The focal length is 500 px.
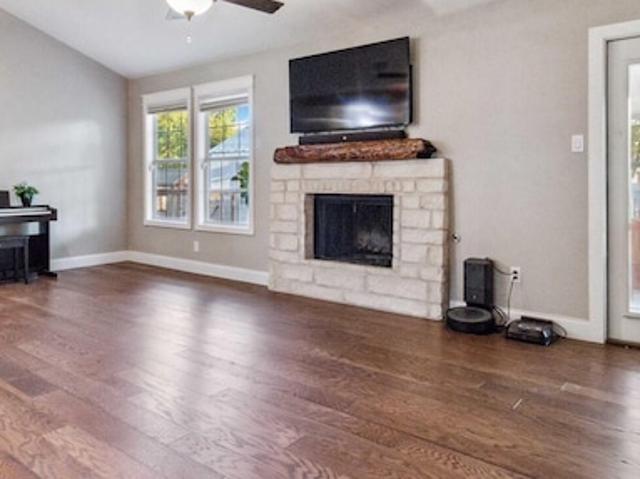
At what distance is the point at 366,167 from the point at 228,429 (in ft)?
9.12

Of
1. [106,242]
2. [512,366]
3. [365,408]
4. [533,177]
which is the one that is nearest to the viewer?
[365,408]

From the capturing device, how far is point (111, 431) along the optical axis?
6.91 ft

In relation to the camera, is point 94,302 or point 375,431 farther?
point 94,302

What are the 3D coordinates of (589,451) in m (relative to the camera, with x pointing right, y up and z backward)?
(1.03, -0.82, -2.13)

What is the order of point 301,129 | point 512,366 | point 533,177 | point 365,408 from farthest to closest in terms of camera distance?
point 301,129 > point 533,177 > point 512,366 > point 365,408

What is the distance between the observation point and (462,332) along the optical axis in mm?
3716

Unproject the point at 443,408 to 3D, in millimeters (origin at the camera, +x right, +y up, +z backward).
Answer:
(562, -778, -2467)

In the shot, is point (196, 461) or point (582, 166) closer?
point (196, 461)

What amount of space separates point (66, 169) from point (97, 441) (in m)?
4.72

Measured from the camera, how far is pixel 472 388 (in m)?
2.72

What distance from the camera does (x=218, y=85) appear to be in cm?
547

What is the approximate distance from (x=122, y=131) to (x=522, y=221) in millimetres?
5082

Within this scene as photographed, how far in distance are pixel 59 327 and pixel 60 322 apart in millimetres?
138

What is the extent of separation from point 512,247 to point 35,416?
3232mm

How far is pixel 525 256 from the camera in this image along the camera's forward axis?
381cm

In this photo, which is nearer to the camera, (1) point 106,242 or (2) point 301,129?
(2) point 301,129

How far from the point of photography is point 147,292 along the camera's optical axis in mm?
4762

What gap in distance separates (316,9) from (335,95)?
2.47 feet

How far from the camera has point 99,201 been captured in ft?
20.6

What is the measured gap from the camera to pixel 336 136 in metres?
4.55

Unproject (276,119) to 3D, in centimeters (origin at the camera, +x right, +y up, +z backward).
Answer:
(-45, 123, -502)

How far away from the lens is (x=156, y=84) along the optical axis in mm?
6144
